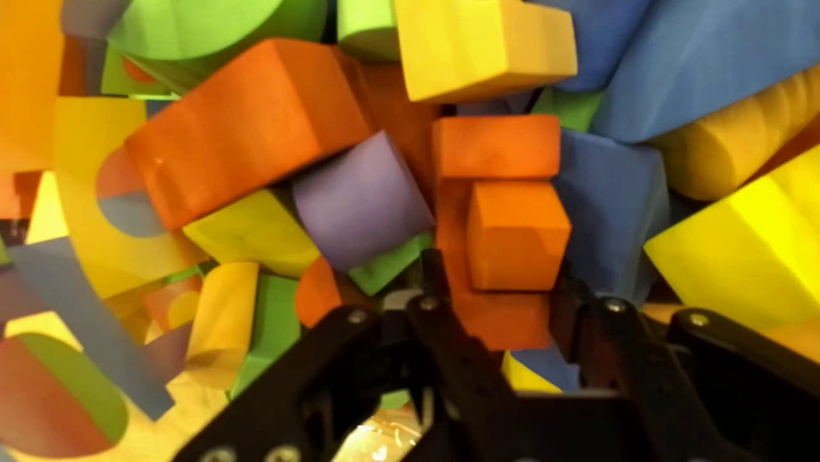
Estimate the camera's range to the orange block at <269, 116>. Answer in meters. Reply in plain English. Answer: In this image, the depth of the orange block at <269, 116> is roughly 0.142 m.
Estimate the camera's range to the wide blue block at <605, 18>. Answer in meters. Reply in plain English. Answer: In this image, the depth of the wide blue block at <605, 18> is roughly 0.141 m.
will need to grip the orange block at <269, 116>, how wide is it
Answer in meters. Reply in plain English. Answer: The true width of the orange block at <269, 116> is 0.037 m.
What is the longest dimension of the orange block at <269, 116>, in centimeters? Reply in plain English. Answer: In real life, the orange block at <269, 116> is about 8.0 cm long.
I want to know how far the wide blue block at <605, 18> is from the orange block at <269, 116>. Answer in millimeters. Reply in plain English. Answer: A straight line from the wide blue block at <605, 18> to the orange block at <269, 116> would be 105 mm long.
